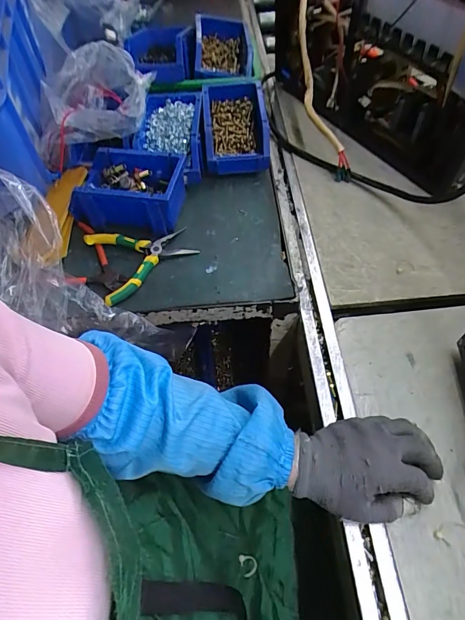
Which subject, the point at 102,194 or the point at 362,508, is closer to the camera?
the point at 362,508

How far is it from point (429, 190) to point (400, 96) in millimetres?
190

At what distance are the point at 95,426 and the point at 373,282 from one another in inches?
15.50

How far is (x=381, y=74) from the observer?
2.370 feet

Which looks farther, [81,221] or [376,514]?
[81,221]

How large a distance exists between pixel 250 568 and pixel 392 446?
23.0cm

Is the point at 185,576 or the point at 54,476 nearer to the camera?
the point at 54,476

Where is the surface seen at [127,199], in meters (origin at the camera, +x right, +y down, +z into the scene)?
(-0.141, -0.148, 0.517)

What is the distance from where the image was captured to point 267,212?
1.943 feet

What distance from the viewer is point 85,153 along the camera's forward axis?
61.4cm

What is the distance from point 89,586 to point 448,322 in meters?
0.476

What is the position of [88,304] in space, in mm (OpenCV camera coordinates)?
(-184, -7, 492)

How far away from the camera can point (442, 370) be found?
0.464 m

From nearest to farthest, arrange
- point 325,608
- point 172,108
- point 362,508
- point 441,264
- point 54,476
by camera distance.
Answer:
point 54,476 → point 362,508 → point 325,608 → point 441,264 → point 172,108

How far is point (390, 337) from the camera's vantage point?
1.602 ft

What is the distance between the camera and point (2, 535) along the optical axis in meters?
0.198

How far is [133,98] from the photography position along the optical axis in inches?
21.91

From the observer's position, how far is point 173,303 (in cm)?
50.5

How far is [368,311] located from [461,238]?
203 millimetres

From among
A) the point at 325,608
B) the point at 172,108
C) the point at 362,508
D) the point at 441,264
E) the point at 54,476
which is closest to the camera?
the point at 54,476

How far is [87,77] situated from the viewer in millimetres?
581

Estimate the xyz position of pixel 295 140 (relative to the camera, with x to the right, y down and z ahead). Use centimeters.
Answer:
(11.6, -31.2, 70.7)

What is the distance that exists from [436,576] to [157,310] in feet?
1.321
